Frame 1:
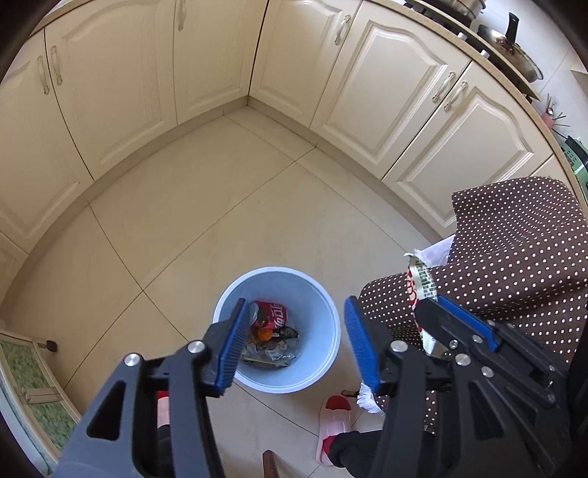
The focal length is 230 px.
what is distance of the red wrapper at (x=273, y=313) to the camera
60.1 centimeters
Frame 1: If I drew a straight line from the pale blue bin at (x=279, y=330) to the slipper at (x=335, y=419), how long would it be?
32.2 centimeters
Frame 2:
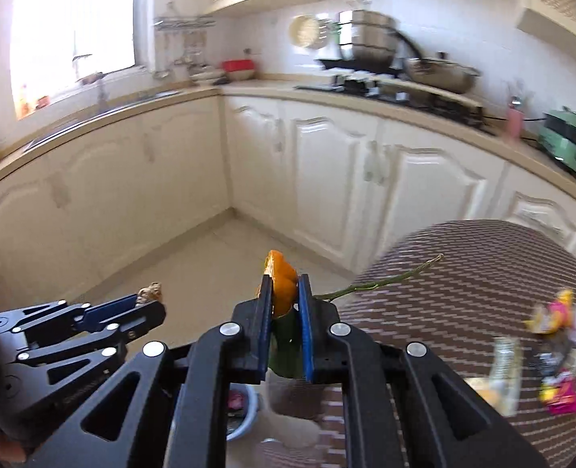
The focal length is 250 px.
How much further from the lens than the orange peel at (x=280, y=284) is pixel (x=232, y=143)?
106.7 centimeters
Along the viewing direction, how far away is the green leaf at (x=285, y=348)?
11.0 centimeters
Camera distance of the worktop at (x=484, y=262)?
23.4 centimeters
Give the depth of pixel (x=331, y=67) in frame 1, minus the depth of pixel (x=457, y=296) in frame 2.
46.7 centimeters
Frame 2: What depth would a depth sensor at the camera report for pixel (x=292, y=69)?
132.7 centimeters
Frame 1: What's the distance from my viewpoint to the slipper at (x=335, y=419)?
50.5 centimeters
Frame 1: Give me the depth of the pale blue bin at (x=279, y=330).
59.8 centimeters
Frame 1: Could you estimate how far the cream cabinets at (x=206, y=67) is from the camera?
64.8 centimeters
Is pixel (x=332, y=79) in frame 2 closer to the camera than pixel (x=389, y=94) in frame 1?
No
